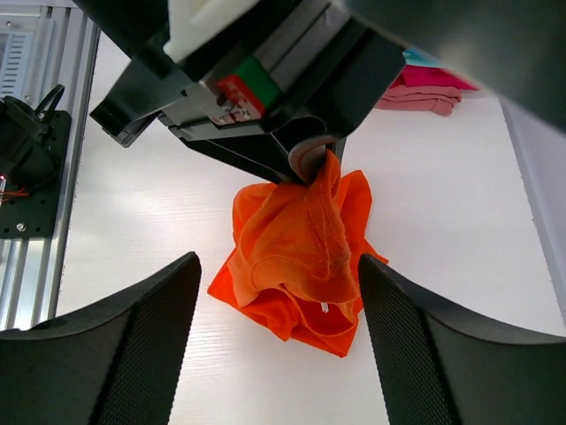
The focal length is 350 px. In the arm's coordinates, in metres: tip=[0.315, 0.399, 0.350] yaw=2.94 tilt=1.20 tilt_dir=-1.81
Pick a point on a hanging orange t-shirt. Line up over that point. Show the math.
Hanging orange t-shirt: at (296, 257)
Going straight down, the gripper lands at: (277, 254)
Offset right in the picture ≈ 0.007 m
Offset up in the picture ≈ -0.002 m
Picture right, in the arm's axes = (cos(yaw), sin(yaw)) = (cos(2.94), sin(2.94)) = (-0.980, 0.200)
Picture up, in the arm's axes = (-sin(yaw), cos(yaw)) = (-0.200, -0.980)
Move = offset right × picture right + offset up × picture up = 0.007 × (-0.980, 0.200) + (-0.002) × (-0.200, -0.980) = (-0.006, 0.003) m
New position = tip + move = (0.315, 0.399) + (-0.006, 0.003) = (0.309, 0.402) m
Length of the move = √((-0.006)² + 0.003²) = 0.007 m
Lined up to begin with (within 0.02 m)? 0.007 < 0.02, so yes
